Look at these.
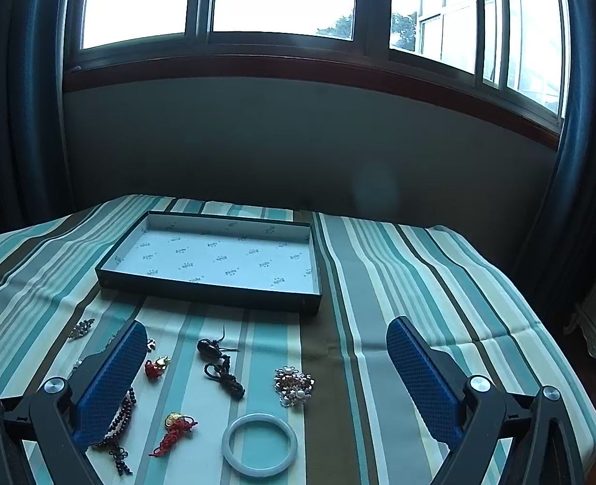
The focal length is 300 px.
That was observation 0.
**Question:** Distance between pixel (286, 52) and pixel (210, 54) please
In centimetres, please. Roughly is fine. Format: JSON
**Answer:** {"result_cm": 23}

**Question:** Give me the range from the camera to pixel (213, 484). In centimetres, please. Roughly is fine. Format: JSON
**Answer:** {"result_cm": 18}

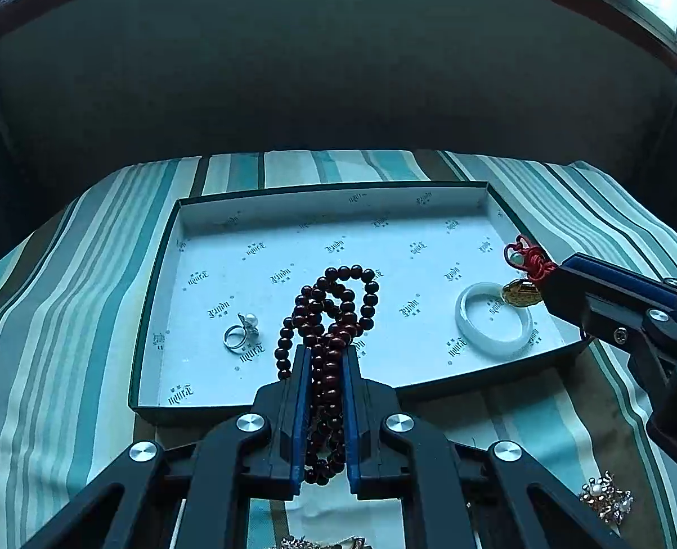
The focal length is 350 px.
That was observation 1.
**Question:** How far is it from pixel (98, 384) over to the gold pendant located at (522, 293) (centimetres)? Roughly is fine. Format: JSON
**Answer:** {"result_cm": 28}

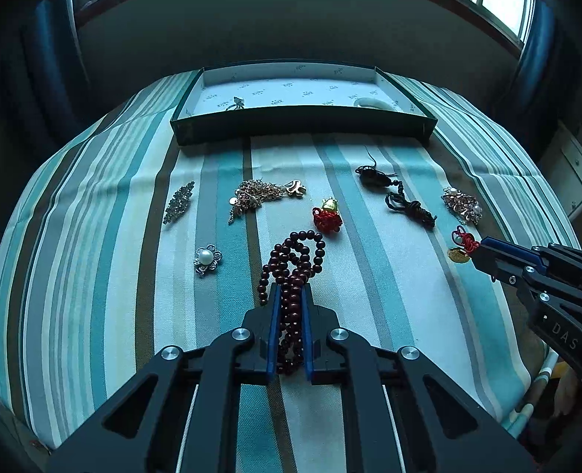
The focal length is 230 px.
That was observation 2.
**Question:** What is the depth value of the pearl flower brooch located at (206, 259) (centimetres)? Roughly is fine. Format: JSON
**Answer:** {"result_cm": 15}

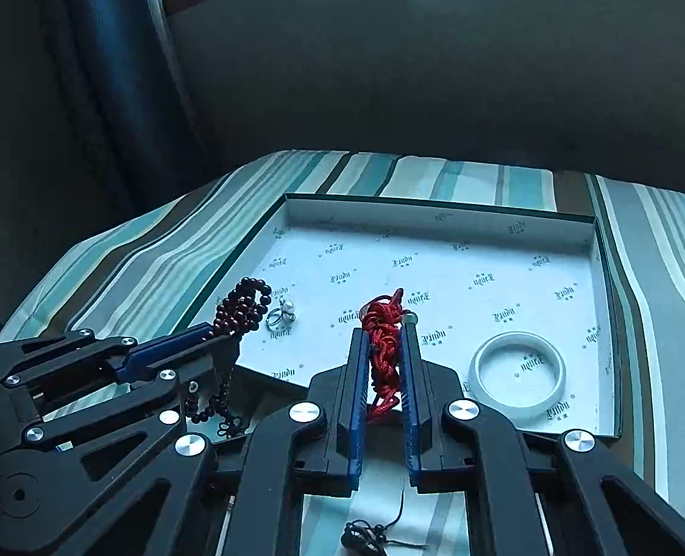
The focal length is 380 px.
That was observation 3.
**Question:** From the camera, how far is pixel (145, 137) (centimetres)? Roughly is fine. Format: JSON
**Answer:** {"result_cm": 73}

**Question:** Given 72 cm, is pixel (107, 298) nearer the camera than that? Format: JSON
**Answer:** {"result": true}

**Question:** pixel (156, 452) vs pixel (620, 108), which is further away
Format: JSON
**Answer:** {"result": "pixel (620, 108)"}

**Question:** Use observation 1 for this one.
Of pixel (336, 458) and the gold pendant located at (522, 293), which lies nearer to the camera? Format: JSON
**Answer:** {"result": "pixel (336, 458)"}

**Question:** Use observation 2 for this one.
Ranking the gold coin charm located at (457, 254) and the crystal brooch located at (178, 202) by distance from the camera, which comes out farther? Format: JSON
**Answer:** {"result": "crystal brooch"}

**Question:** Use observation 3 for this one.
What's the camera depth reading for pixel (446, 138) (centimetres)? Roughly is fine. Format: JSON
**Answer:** {"result_cm": 69}

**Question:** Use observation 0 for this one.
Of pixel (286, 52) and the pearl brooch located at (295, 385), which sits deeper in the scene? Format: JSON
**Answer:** {"result": "pixel (286, 52)"}

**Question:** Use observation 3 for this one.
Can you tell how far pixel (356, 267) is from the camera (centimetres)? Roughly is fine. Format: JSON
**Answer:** {"result_cm": 35}

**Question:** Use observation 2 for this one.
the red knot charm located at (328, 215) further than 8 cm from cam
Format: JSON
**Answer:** {"result": true}

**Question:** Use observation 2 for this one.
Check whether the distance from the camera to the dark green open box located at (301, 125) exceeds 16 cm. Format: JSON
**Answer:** {"result": true}

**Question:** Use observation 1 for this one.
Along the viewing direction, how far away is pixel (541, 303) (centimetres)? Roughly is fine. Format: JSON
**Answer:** {"result_cm": 28}

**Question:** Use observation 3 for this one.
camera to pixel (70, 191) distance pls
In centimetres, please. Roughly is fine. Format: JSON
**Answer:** {"result_cm": 76}

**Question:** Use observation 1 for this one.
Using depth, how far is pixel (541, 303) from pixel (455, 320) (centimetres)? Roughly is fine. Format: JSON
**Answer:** {"result_cm": 9}

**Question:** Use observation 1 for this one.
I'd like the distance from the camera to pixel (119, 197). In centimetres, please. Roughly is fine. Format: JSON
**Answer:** {"result_cm": 40}

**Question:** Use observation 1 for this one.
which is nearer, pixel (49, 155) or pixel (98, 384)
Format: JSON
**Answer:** {"result": "pixel (98, 384)"}

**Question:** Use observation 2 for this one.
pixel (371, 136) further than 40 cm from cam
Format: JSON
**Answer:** {"result": false}

